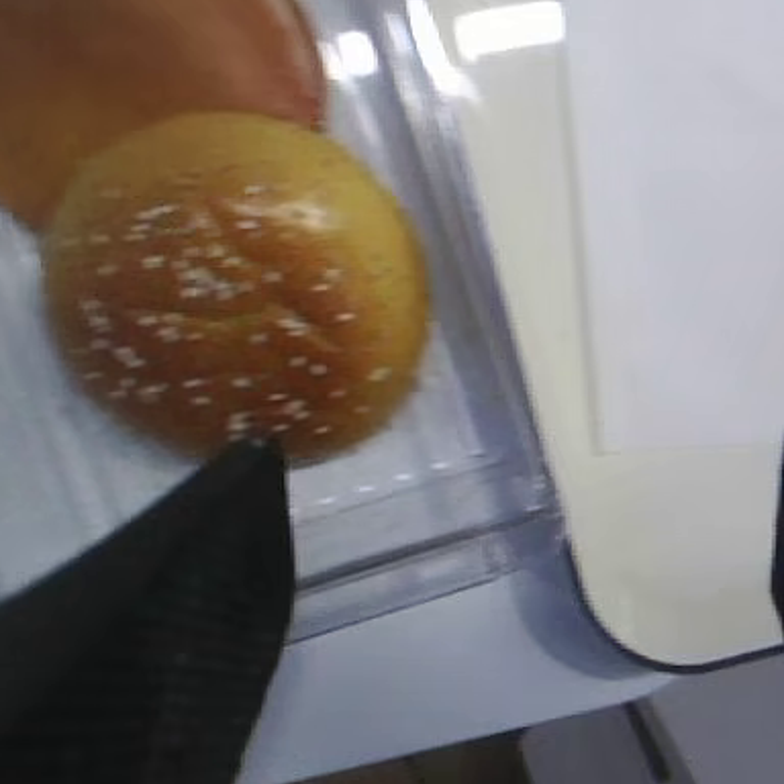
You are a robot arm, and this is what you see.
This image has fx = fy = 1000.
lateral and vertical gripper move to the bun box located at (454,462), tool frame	Left 1.9 centimetres and down 7.2 centimetres
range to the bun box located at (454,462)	28.1 centimetres
